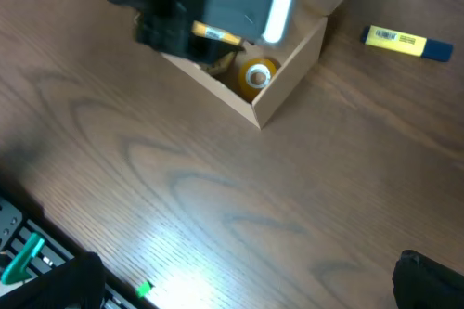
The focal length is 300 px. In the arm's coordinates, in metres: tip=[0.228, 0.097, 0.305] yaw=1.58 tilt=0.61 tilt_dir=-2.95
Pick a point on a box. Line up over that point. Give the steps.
Box: pixel (296, 52)
Spot straight below the gripper: (276, 232)
Error right in the image ≈ 0.028 m
Error up in the image ≈ 0.202 m
Image right, in the arm's axes = (cos(yaw), sin(yaw)) = (cos(1.58), sin(1.58)) = (-0.009, 1.000)
Image up, in the arm's axes = (-sin(yaw), cos(yaw)) = (-1.000, -0.009)
Move = error right * image right + error up * image up = 0.028 * (-0.009, 1.000) + 0.202 * (-1.000, -0.009) = (-0.202, 0.026) m
New position = tip + move = (0.228, 0.097) + (-0.202, 0.026) = (0.026, 0.123) m
Distance to move = sqrt((-0.202)^2 + 0.026^2) = 0.204 m
Lined up before the move (within 0.02 m)? 0.204 >= 0.02, so no
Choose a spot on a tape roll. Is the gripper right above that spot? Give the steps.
Tape roll: pixel (259, 70)
Spot straight below the gripper: (276, 232)
Error right in the image ≈ -0.021 m
Error up in the image ≈ 0.224 m
Image right, in the arm's axes = (cos(yaw), sin(yaw)) = (cos(1.58), sin(1.58)) = (-0.009, 1.000)
Image up, in the arm's axes = (-sin(yaw), cos(yaw)) = (-1.000, -0.009)
Move = error right * image right + error up * image up = -0.021 * (-0.009, 1.000) + 0.224 * (-1.000, -0.009) = (-0.224, -0.023) m
New position = tip + move = (0.228, 0.097) + (-0.224, -0.023) = (0.004, 0.074) m
Distance to move = sqrt((-0.224)^2 + (-0.023)^2) = 0.225 m
Lined up (within 0.02 m)? 0.225 >= 0.02, so no
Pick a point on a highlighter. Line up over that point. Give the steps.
Highlighter: pixel (380, 37)
Spot straight below the gripper: (276, 232)
Error right in the image ≈ 0.146 m
Error up in the image ≈ 0.265 m
Image right, in the arm's axes = (cos(yaw), sin(yaw)) = (cos(1.58), sin(1.58)) = (-0.009, 1.000)
Image up, in the arm's axes = (-sin(yaw), cos(yaw)) = (-1.000, -0.009)
Move = error right * image right + error up * image up = 0.146 * (-0.009, 1.000) + 0.265 * (-1.000, -0.009) = (-0.266, 0.144) m
New position = tip + move = (0.228, 0.097) + (-0.266, 0.144) = (-0.038, 0.241) m
Distance to move = sqrt((-0.266)^2 + 0.144^2) = 0.302 m
Lined up before the move (within 0.02 m)? 0.302 >= 0.02, so no
